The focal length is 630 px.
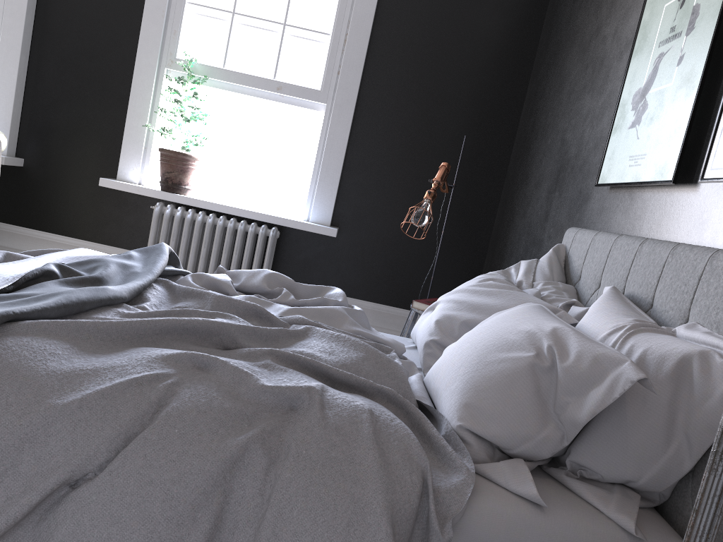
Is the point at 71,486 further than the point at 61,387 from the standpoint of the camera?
No

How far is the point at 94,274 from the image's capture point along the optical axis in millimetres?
2285

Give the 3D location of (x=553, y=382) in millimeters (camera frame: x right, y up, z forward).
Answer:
(521, -269, 1694)

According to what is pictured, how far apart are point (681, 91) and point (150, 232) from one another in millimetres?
4001

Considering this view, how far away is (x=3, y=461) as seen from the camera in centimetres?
137

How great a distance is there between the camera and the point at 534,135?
4755mm

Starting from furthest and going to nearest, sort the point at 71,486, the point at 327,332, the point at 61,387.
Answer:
the point at 327,332 → the point at 61,387 → the point at 71,486

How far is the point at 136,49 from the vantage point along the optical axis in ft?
17.3

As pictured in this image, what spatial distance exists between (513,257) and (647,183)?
204 centimetres

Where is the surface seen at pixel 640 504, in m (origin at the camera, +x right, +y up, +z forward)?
(0.73, -0.58, 1.65)

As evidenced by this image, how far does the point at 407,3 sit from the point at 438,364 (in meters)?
4.09

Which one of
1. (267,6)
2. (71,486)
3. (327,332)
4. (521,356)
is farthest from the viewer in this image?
(267,6)

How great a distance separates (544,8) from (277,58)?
227cm

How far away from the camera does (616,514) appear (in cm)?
154

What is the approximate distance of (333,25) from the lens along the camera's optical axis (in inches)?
202

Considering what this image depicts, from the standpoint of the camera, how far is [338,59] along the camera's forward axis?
5.17 meters

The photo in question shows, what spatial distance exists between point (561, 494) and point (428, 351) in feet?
3.08

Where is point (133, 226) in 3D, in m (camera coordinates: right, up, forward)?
(-1.99, 0.50, 5.47)

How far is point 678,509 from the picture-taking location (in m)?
1.67

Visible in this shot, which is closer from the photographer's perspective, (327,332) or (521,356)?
(521,356)

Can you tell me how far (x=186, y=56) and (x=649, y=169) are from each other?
3.78m

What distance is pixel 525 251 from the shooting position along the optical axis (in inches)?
170

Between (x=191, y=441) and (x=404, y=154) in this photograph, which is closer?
(x=191, y=441)
